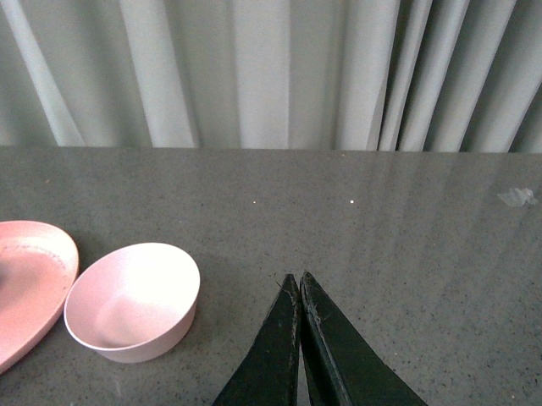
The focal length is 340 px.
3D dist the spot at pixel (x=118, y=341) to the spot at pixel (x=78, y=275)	9.3 cm
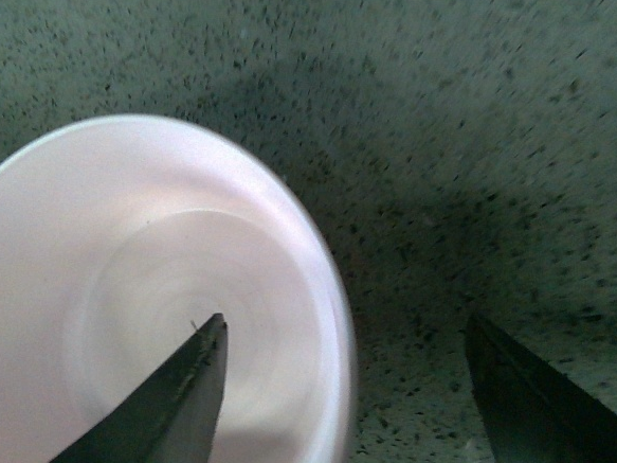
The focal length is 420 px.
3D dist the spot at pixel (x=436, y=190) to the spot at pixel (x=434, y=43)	4.6 cm
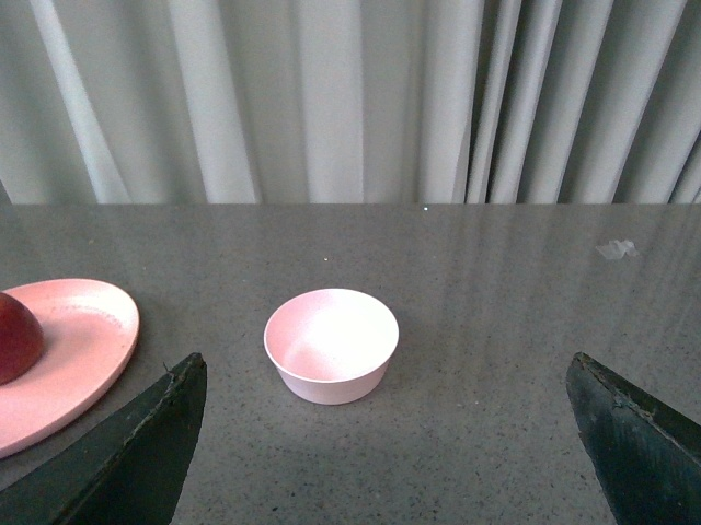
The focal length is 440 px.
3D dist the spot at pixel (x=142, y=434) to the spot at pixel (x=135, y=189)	74.0 cm
